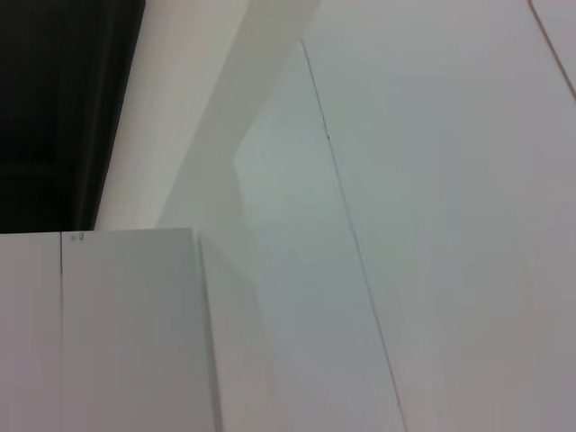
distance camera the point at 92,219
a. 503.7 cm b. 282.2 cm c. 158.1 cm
b.
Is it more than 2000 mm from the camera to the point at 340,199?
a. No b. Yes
a.
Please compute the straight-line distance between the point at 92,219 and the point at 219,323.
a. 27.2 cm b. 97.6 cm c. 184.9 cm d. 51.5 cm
c.
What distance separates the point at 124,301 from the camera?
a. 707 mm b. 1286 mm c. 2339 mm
b.
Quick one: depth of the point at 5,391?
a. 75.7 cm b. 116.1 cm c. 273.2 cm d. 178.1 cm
b.
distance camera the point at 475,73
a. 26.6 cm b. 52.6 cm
b.
